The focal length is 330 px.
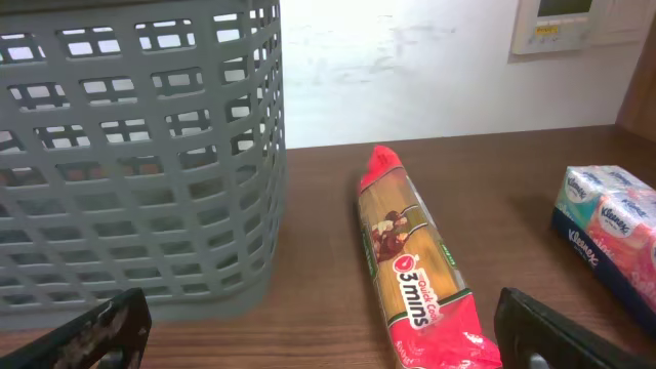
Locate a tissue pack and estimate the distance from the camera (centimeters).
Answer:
(610,221), 28.7 centimeters

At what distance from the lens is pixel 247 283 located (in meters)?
0.278

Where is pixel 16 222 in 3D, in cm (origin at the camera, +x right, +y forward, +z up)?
(-20.7, 22.1, -2.7)

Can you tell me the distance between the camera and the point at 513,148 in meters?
0.562

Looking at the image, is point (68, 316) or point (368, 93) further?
point (368, 93)

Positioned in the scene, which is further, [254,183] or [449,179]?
[449,179]

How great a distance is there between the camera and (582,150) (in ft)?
1.770

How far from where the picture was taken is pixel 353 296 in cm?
31.1

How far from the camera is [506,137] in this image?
1.977 feet

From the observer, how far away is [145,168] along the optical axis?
8.08 inches

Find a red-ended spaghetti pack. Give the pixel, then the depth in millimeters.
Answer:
[416,272], 272 millimeters

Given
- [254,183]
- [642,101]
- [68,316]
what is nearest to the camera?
[254,183]

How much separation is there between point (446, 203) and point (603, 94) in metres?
0.425

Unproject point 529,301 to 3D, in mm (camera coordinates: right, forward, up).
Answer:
(48, 78, -28)

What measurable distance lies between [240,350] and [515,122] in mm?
603

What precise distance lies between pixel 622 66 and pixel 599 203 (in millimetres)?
442

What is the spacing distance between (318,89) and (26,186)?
442mm

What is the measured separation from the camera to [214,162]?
0.218 meters

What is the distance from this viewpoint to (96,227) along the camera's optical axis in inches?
9.17
